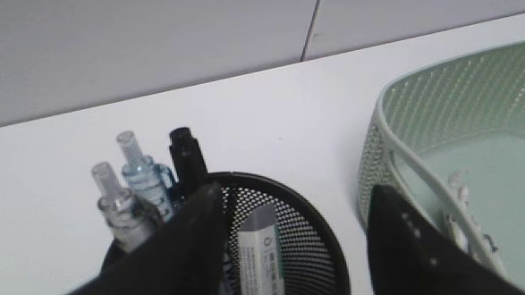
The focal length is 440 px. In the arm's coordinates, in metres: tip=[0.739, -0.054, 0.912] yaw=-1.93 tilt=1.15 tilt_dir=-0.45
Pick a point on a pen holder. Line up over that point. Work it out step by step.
Pen holder: pixel (304, 257)
Spot straight below the gripper: (260, 293)
Gap right in the image: about 0.016 m
Gap up in the image: about 0.014 m
Image right, in the arm's axes = (cos(yaw), sin(yaw)) = (cos(-1.93), sin(-1.93)) = (-0.352, -0.936)
Image up, in the arm's axes = (-sin(yaw), cos(yaw)) = (0.936, -0.352)
Move = gap right * image right + gap up * image up = 0.016 * (-0.352, -0.936) + 0.014 * (0.936, -0.352) = (0.007, -0.020) m
New position = tip + move = (0.739, -0.054) + (0.007, -0.020) = (0.746, -0.074) m
Distance to move = sqrt(0.007^2 + (-0.020)^2) = 0.021 m
Already lined up (within 0.02 m)? 0.021 >= 0.02, so no
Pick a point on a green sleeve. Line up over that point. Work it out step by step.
Green sleeve: pixel (264, 266)
Spot straight below the gripper: (260, 293)
Gap right in the image: about 0.001 m
Gap up in the image: about 0.009 m
Image right, in the arm's axes = (cos(yaw), sin(yaw)) = (cos(-1.93), sin(-1.93)) = (-0.352, -0.936)
Image up, in the arm's axes = (-sin(yaw), cos(yaw)) = (0.936, -0.352)
Move = gap right * image right + gap up * image up = 0.001 * (-0.352, -0.936) + 0.009 * (0.936, -0.352) = (0.008, -0.004) m
New position = tip + move = (0.739, -0.054) + (0.008, -0.004) = (0.747, -0.058) m
Distance to move = sqrt(0.008^2 + (-0.004)^2) = 0.009 m
Already lined up (within 0.02 m)? 0.009 < 0.02, so yes
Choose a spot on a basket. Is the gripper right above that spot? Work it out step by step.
Basket: pixel (446, 115)
Spot straight below the gripper: (260, 293)
Gap right in the image: about 0.133 m
Gap up in the image: about 0.147 m
Image right, in the arm's axes = (cos(yaw), sin(yaw)) = (cos(-1.93), sin(-1.93)) = (-0.352, -0.936)
Image up, in the arm's axes = (-sin(yaw), cos(yaw)) = (0.936, -0.352)
Move = gap right * image right + gap up * image up = 0.133 * (-0.352, -0.936) + 0.147 * (0.936, -0.352) = (0.091, -0.176) m
New position = tip + move = (0.739, -0.054) + (0.091, -0.176) = (0.830, -0.230) m
Distance to move = sqrt(0.091^2 + (-0.176)^2) = 0.198 m
Lined up (within 0.02 m)? 0.198 >= 0.02, so no
